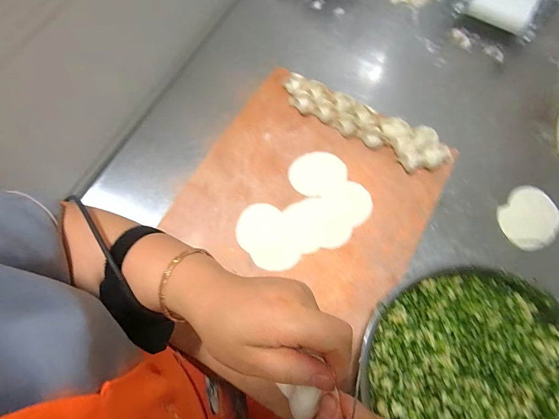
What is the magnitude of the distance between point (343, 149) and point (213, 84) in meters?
0.270

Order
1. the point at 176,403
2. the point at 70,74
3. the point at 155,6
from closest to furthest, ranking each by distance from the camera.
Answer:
the point at 176,403 → the point at 155,6 → the point at 70,74

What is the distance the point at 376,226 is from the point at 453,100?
0.945 ft

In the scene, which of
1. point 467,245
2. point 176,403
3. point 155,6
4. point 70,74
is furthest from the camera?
point 467,245

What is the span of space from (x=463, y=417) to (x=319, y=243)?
26.9cm

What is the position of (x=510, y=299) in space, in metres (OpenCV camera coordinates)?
(0.290, 0.113, 0.389)

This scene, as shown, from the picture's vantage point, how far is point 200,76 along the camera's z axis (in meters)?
0.579

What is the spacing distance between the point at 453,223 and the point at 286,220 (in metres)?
0.309

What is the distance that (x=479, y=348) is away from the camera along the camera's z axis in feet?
1.335

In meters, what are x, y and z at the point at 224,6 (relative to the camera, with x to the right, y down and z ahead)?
(-0.109, -0.401, 0.611)

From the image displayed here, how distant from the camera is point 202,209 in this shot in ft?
1.585

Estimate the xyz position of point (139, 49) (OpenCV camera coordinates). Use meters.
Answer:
(-0.215, -0.246, 0.476)

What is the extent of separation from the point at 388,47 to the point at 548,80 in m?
0.297

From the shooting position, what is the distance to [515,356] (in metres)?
0.390

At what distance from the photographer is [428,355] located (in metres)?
0.356

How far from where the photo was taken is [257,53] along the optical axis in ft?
1.935

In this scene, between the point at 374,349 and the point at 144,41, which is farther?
the point at 144,41

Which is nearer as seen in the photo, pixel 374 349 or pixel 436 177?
pixel 374 349

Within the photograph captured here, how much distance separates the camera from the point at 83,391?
0.635 ft

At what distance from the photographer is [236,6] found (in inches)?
24.94

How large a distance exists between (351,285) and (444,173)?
245mm

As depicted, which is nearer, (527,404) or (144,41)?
(527,404)

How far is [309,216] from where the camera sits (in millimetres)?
479
